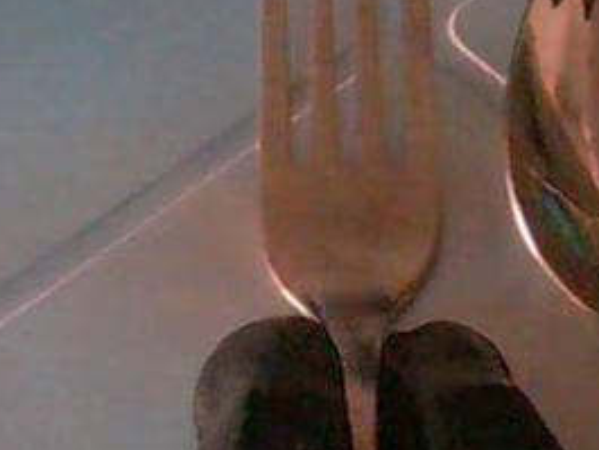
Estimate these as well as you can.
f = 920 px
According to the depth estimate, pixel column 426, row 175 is 4.9 inches from the camera.
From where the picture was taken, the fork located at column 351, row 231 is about 4.7 inches away.
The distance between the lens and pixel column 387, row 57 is 5.4 inches.
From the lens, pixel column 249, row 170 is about 5.0 inches away.
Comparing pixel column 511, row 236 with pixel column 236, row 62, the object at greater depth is pixel column 236, row 62.
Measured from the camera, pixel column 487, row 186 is 4.9 inches away.
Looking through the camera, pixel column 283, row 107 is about 5.3 inches away.
